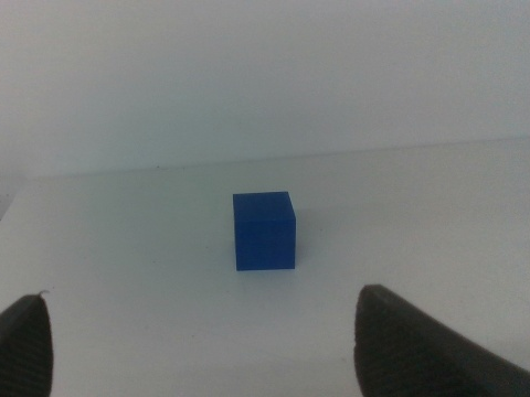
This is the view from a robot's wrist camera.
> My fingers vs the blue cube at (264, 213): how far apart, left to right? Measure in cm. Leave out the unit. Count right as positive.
6.0
